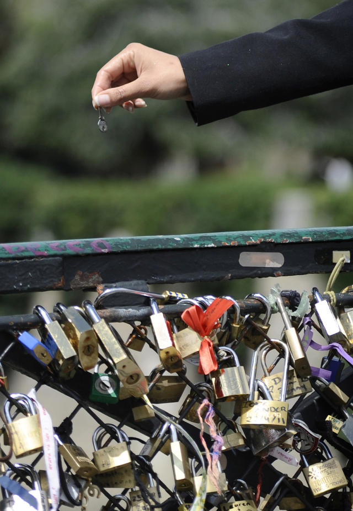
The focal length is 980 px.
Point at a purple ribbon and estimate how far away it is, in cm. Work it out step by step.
Position in the image: (315, 346)
Edges: (304, 316), (326, 379)
Span in the image = sqrt((326 - 304)**2 + (379 - 316)**2) = 67 px
True span ~ 9.3 cm
Distance = focal length * true span / span in the image = 980 * 9.3 / 67 = 136.0 cm
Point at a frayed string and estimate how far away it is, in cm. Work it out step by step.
Position in the image: (215, 444)
Edges: (206, 398), (218, 493)
Span in the image = sqrt((218 - 206)**2 + (493 - 398)**2) = 96 px
True span ~ 12.4 cm
Distance = focal length * true span / span in the image = 980 * 12.4 / 96 = 126.6 cm
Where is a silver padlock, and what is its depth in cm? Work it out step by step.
Position in the image: (329, 320)
Edges: (313, 288), (343, 347)
Span in the image = sqrt((343 - 313)**2 + (347 - 288)**2) = 66 px
True span ~ 9.1 cm
Distance = focal length * true span / span in the image = 980 * 9.1 / 66 = 135.1 cm
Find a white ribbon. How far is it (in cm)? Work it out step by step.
Position in the image: (49, 451)
Edges: (32, 388), (57, 509)
Span in the image = sqrt((57 - 32)**2 + (509 - 388)**2) = 124 px
True span ~ 14.9 cm
Distance = focal length * true span / span in the image = 980 * 14.9 / 124 = 117.8 cm
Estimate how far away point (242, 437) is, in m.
1.330
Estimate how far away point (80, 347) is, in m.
1.215
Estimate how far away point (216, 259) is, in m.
1.418
